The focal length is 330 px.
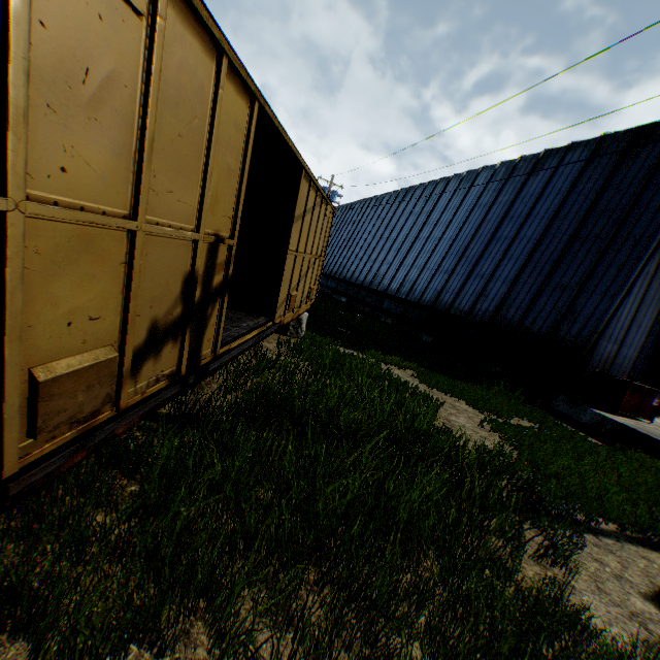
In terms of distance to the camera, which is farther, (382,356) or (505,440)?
(382,356)

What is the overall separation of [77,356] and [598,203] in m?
17.5

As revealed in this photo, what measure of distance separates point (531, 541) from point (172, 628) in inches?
152

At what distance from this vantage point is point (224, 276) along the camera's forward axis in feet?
13.3

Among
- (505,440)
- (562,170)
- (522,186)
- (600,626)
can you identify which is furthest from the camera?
(522,186)

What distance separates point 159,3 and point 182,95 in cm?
54

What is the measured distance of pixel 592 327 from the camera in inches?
449

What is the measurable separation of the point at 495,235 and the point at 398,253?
8.79m

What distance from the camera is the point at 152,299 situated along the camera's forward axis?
280cm

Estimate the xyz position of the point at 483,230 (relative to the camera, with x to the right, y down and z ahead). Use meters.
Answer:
(8.53, -5.55, 18.39)

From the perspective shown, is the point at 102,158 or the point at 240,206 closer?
the point at 102,158

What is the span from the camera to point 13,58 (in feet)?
4.63

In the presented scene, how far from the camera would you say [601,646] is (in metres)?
2.68

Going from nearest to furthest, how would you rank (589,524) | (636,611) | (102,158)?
(102,158)
(636,611)
(589,524)

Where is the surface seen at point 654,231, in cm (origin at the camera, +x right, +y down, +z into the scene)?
(1093, -332, 1112)

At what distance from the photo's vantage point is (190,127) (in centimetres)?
274

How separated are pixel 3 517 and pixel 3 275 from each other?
1.79 meters

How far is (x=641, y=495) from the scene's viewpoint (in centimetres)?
583

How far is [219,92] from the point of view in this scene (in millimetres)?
2938

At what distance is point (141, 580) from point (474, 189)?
23.8 metres

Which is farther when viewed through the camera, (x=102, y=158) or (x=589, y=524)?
(x=589, y=524)

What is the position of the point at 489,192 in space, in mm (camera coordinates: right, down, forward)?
(9385, -8109, 19438)

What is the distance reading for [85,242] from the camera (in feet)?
6.66
